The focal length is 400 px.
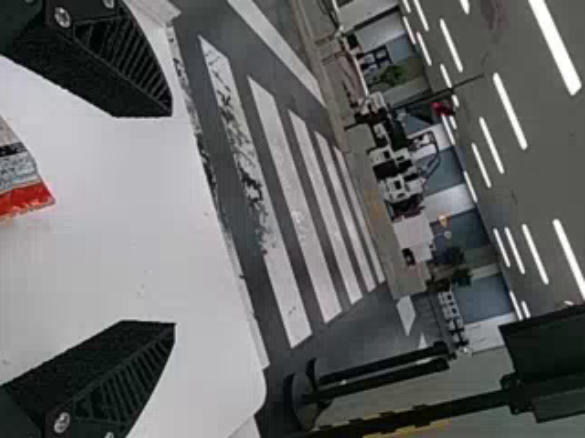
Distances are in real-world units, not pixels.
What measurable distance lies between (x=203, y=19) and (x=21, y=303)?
3.20 metres

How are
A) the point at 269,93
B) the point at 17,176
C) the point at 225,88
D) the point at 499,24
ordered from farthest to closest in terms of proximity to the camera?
the point at 499,24
the point at 269,93
the point at 225,88
the point at 17,176

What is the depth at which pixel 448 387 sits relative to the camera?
2.31m

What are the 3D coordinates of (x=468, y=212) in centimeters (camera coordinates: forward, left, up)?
(1424.2, -652.3, 23.5)

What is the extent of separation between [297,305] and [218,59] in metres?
1.93

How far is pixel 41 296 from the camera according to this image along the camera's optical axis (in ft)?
1.22

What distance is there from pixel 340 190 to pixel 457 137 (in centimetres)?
864.3

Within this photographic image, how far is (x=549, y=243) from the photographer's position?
636.9cm

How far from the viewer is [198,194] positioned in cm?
66.7

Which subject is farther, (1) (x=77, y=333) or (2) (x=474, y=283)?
(2) (x=474, y=283)

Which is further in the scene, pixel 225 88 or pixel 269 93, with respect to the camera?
pixel 269 93

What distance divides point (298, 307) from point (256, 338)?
2.211ft

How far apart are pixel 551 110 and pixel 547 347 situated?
410.4 cm

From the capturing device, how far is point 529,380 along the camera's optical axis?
128.3 centimetres

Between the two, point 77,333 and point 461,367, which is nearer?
point 77,333

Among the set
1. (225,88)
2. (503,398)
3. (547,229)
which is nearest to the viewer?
(503,398)

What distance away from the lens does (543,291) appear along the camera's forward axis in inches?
314.90

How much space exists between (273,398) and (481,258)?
13800mm

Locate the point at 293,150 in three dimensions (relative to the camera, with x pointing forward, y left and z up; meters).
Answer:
(4.005, -0.016, 0.690)

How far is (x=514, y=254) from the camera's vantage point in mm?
9927

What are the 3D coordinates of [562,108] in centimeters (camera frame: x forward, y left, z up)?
(405.2, -290.2, 119.2)

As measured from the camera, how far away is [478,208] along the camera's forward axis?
14.12m

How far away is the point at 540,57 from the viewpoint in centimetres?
415.3
